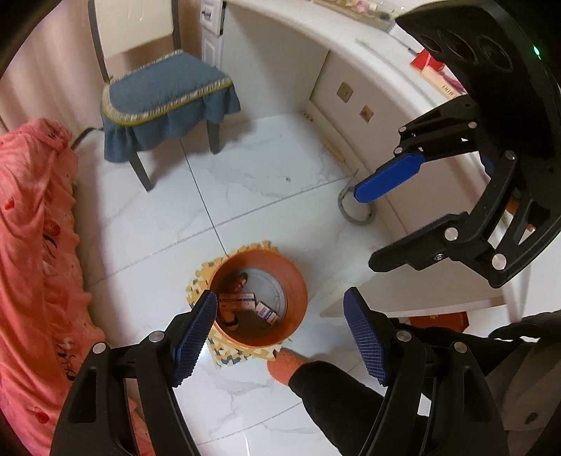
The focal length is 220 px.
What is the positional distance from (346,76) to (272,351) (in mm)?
1200

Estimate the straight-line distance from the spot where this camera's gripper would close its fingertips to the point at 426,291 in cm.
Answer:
40.4

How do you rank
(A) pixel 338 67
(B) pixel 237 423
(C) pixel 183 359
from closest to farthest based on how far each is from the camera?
(C) pixel 183 359
(B) pixel 237 423
(A) pixel 338 67

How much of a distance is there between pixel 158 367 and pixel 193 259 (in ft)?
2.450

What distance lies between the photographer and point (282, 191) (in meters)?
0.915

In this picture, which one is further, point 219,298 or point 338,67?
point 338,67

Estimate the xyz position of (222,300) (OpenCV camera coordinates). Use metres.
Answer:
(-0.169, 0.182, 0.626)

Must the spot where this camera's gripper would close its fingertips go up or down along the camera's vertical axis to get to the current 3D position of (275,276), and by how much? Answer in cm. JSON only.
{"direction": "down", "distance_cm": 7.7}

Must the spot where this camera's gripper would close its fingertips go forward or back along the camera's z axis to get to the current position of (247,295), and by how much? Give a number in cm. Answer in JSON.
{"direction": "forward", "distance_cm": 51.9}

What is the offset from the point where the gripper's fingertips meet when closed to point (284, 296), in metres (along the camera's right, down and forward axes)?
(0.020, 0.141, 0.541)

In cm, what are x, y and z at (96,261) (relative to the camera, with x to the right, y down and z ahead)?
(-75.0, 8.4, 65.4)

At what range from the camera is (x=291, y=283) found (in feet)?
1.835

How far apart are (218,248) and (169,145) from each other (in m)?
0.599

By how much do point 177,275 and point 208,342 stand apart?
267mm

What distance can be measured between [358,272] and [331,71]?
0.994 meters

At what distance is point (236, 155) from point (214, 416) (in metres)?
1.112

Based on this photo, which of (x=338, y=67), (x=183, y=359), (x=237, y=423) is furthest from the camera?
(x=338, y=67)

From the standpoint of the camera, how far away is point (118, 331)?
599 millimetres

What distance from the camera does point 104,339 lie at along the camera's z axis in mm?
555

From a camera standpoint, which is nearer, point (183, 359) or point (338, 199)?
point (183, 359)

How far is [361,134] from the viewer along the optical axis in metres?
0.888

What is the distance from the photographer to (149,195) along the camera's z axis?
2.608 feet

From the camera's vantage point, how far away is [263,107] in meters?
0.979

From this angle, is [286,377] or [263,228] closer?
[286,377]

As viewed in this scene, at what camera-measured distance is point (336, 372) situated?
0.521 meters

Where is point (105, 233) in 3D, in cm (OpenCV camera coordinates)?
(-73.8, -3.5, 70.0)

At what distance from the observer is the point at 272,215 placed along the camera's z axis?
0.870 meters
